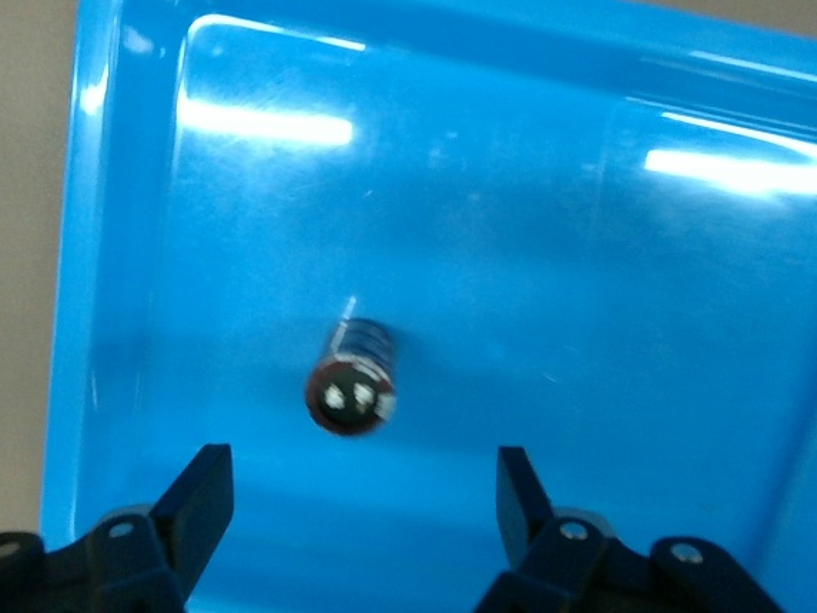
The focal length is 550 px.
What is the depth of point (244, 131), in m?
0.216
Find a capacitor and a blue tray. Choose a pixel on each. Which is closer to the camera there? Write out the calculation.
Capacitor: pixel (351, 398), depth ≈ 18.8 cm
Blue tray: pixel (582, 193), depth ≈ 22.1 cm
Comparison: 18.8 < 22.1
Answer: capacitor
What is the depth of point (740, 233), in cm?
22.3
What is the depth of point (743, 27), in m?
0.176
